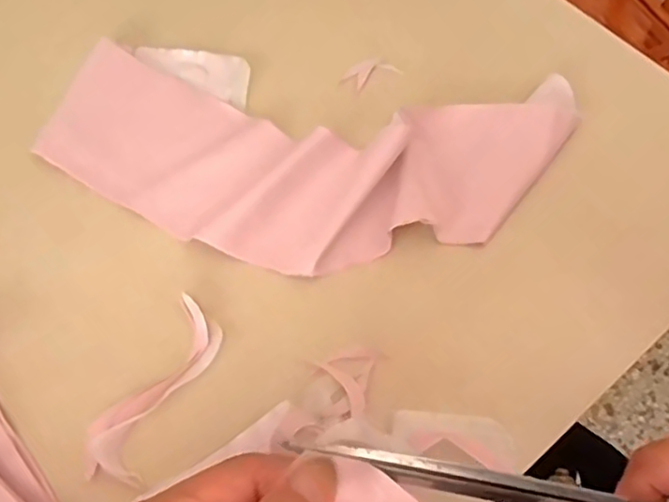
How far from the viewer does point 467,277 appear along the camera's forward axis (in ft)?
1.206

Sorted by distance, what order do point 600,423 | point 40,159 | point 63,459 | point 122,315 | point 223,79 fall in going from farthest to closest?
point 600,423 → point 223,79 → point 40,159 → point 122,315 → point 63,459

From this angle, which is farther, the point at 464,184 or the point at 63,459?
the point at 464,184

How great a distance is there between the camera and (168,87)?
422mm

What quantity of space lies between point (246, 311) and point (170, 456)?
9.0 centimetres

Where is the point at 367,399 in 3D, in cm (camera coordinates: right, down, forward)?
(1.8, 8.2, 32.8)

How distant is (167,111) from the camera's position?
16.17 inches

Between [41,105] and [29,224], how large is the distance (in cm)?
9.0

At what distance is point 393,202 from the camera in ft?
1.224

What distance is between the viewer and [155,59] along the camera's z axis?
1.448 ft

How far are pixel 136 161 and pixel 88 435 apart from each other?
0.175 metres

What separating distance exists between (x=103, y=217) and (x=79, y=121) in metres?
0.076

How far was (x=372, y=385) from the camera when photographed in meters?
0.334

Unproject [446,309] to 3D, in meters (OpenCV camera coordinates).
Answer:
(0.067, 0.035, 0.358)

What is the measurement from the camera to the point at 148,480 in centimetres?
31.6

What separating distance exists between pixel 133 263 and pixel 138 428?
102mm

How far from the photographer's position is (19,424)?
32.6 centimetres

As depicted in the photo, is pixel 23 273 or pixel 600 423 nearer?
pixel 23 273

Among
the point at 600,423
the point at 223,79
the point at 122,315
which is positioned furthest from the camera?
the point at 600,423

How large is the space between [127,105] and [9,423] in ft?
0.710

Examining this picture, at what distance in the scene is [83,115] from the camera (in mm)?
407

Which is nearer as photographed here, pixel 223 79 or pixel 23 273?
pixel 23 273

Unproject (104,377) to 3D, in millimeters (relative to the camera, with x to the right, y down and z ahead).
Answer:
(-132, 73, 341)
